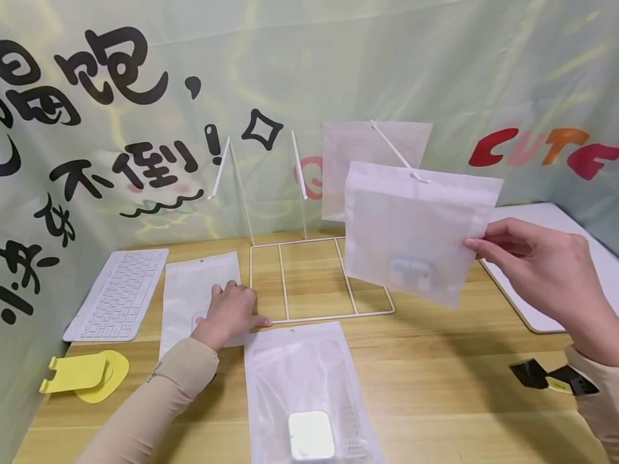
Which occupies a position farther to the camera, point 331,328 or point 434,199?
point 331,328

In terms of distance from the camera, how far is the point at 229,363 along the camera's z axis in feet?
1.555

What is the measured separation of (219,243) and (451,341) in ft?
1.629

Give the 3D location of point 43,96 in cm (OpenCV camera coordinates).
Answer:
(-40.1, -22.9, 40.4)

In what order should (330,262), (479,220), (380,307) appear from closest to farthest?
(479,220)
(380,307)
(330,262)

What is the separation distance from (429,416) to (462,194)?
1.067 ft

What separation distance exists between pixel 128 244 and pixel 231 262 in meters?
0.279

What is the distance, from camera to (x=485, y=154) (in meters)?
0.594

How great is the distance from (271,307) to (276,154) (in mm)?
314

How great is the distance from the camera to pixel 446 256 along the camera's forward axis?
0.412 m

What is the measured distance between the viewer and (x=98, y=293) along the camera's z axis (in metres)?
0.587

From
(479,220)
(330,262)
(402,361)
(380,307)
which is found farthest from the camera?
(330,262)

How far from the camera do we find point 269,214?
2.131 ft

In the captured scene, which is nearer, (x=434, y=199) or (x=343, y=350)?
(x=434, y=199)

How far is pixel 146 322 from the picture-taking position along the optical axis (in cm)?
53.6

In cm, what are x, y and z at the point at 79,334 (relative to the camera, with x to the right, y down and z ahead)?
(-43.5, 21.7, 51.7)

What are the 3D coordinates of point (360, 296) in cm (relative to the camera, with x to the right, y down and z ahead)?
(9.1, 13.0, 57.3)

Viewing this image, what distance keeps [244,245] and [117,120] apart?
365mm

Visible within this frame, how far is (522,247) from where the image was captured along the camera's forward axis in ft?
1.240

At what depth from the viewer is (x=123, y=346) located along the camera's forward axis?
1.649 feet

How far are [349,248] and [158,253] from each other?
450mm

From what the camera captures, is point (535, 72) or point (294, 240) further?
point (294, 240)

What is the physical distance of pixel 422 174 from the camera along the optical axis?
366 millimetres
